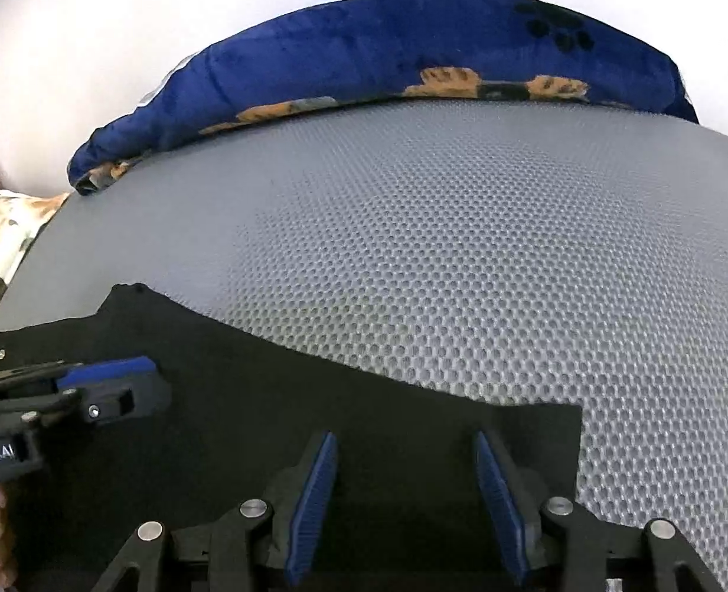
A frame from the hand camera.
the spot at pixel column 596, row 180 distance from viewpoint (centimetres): 19.5
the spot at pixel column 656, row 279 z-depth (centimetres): 14.0
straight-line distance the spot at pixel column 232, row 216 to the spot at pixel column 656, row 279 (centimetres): 27.0
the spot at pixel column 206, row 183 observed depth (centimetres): 30.3
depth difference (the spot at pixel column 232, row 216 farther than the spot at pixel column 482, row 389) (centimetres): 12.0
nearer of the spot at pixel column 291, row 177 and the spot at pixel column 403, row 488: spot at pixel column 403, row 488
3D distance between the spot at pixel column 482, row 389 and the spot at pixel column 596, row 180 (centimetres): 16.7
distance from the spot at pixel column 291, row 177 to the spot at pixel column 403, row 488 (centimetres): 23.0
